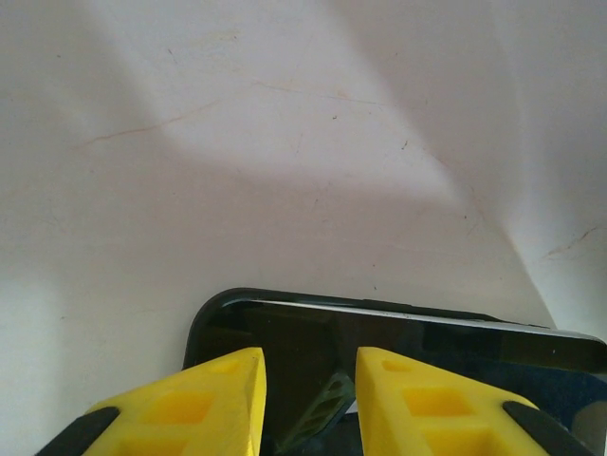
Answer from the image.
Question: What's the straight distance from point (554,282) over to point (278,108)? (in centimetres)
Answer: Approximately 13.1 cm

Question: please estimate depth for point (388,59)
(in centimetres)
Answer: Approximately 13.5 cm

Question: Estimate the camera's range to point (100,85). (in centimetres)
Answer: Approximately 10.2 cm

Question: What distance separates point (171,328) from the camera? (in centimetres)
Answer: Approximately 10.1 cm

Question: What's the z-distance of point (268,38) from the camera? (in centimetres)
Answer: Approximately 12.0 cm

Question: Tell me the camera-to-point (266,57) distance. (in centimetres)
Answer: Approximately 11.9 cm

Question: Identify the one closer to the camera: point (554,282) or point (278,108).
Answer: Point (278,108)

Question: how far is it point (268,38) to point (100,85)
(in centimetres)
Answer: Approximately 5.3 cm

